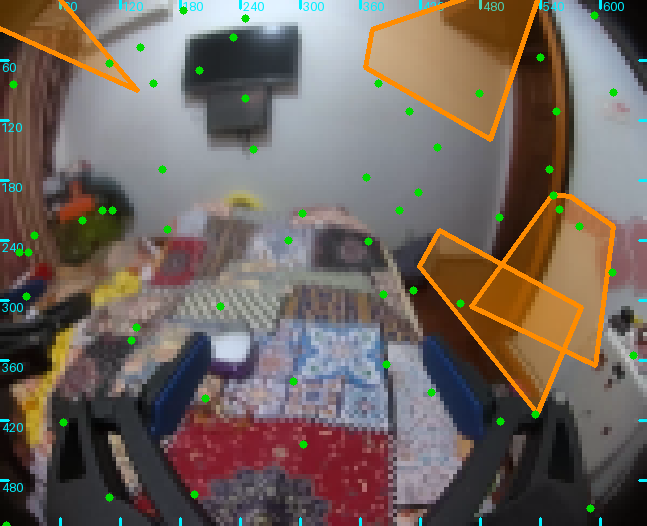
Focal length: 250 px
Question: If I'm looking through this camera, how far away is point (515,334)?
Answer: 0.923 m.

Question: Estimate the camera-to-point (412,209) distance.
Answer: 1.695 m.

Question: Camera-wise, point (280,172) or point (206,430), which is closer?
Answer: Point (206,430).

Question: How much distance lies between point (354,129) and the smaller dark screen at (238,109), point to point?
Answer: 0.736 m.

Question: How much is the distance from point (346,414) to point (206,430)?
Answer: 0.161 m.

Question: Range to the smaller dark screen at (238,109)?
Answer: 1.239 m.

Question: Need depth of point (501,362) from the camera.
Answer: 0.969 m.

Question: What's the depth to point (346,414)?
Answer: 0.249 m.

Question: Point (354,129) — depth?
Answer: 1.413 m.

